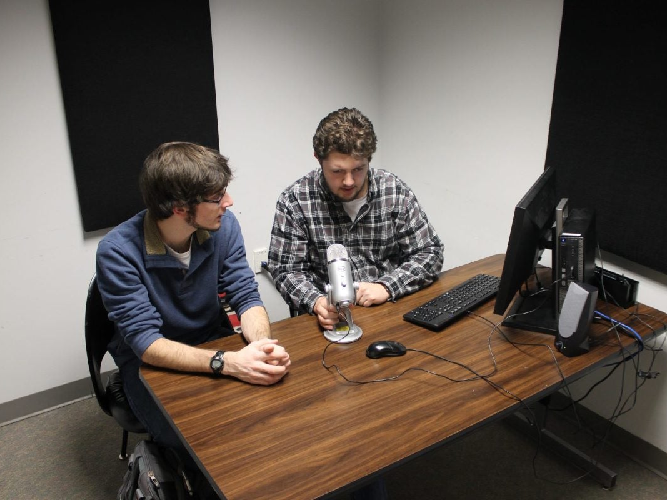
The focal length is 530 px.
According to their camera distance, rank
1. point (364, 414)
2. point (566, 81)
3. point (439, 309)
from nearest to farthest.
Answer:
1. point (364, 414)
2. point (439, 309)
3. point (566, 81)

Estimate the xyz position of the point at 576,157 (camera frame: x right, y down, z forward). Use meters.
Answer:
(0.99, -0.38, 2.14)

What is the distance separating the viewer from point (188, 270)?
1.72m

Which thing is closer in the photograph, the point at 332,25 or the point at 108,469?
the point at 108,469

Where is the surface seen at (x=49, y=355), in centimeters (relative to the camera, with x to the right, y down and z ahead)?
(-137, 51, 257)

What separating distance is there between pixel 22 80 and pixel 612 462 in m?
2.93

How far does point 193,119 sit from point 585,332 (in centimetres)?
201

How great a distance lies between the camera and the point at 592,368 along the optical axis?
1.51 metres

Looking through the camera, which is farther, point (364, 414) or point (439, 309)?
point (439, 309)

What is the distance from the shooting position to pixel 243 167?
2.86 m

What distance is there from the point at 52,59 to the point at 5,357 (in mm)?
1356

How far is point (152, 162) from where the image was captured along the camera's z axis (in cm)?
160

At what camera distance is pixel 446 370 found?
4.81ft

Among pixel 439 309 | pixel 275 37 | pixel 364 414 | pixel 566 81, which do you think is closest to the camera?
pixel 364 414

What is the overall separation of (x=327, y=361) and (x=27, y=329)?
66.9 inches

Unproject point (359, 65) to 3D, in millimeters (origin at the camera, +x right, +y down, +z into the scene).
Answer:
(152, -1097, 3131)

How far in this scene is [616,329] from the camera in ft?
5.49

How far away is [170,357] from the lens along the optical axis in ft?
4.89

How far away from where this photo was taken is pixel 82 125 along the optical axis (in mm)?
2341

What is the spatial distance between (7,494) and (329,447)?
5.49ft

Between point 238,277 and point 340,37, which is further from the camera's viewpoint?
point 340,37

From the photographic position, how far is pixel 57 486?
2148 millimetres

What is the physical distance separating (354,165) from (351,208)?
23 centimetres
